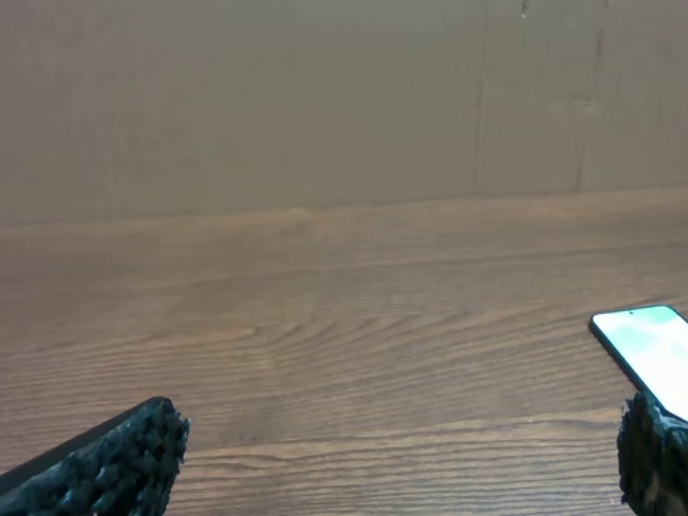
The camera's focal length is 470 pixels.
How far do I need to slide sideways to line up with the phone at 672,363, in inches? Compared with the fingertips, the phone at 672,363 sits off to the side by 7.6 in to the right.
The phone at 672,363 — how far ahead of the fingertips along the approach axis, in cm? Looking down the gripper's axis, the fingertips are behind the phone at 672,363 by 19.8 cm.
